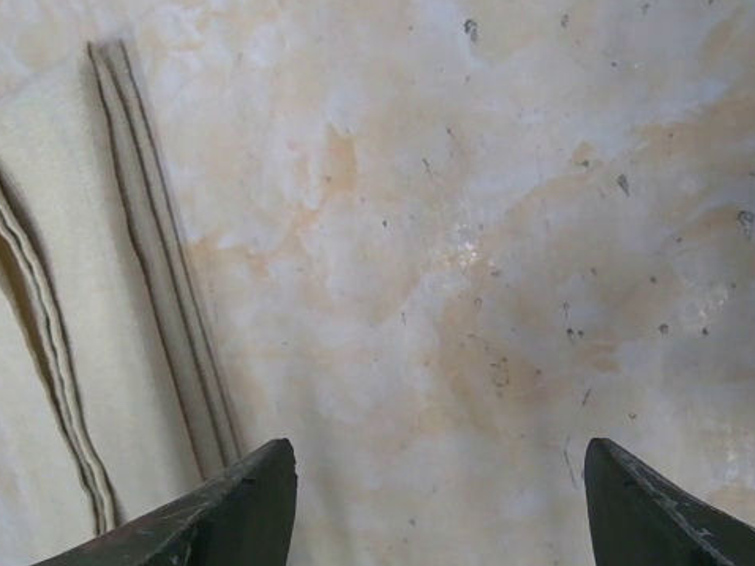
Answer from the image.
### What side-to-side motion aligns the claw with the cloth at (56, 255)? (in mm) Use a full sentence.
The horizontal offset in the image from the tool tip to the cloth at (56, 255) is 172 mm to the left.

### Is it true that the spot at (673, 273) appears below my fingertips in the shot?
No.

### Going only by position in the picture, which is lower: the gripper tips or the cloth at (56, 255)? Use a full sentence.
In the picture, the gripper tips appear lower than the cloth at (56, 255).

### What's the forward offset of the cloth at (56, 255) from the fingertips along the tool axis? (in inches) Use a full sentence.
The along-axis distance from the fingertips to the cloth at (56, 255) works out to 5.7 in.

